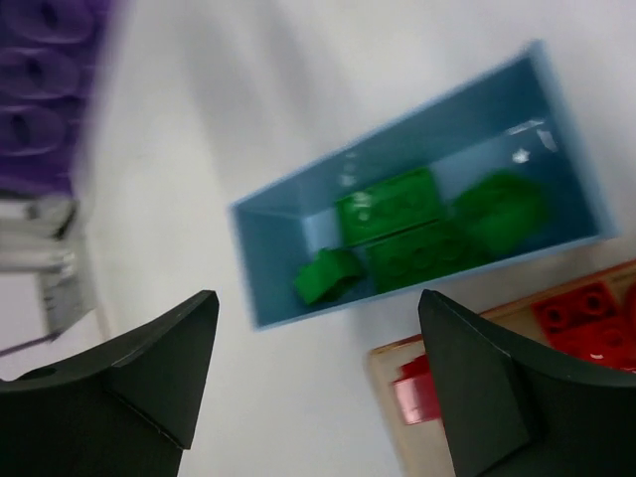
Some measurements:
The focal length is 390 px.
**If the photo were rotated 360 degrees, which side would the plain purple lego near (52, 39) end up on, right or left?**
Left

**Would a rightward swipe starting at the plain purple lego near (52, 39), as seen by the camera, head toward the green lego near (402, 203)?**
Yes

**With +z pointing forward from the camera, does the plain purple lego near (52, 39) have the greater z coordinate compared with the green lego near (402, 203)?**
No

